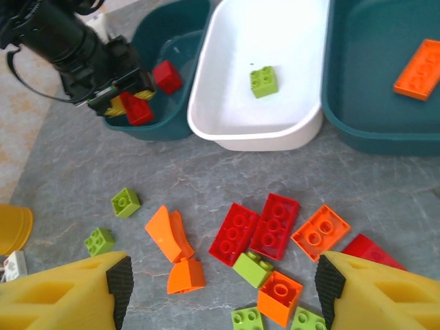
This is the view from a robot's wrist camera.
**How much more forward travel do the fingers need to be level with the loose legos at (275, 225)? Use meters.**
0.159

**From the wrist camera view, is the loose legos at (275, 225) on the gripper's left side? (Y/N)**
N

